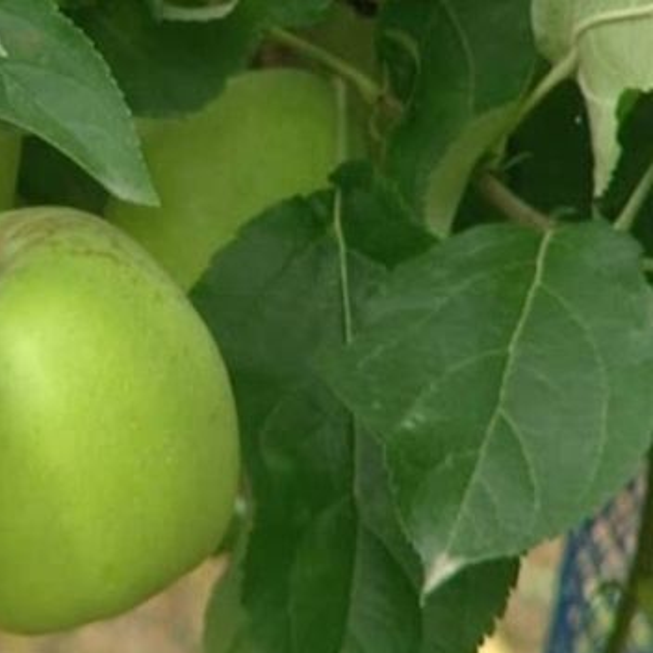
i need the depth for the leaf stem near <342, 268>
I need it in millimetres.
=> 875 mm
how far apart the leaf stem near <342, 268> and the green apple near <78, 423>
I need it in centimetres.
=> 10.5 cm
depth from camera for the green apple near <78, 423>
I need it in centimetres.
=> 78.8 cm
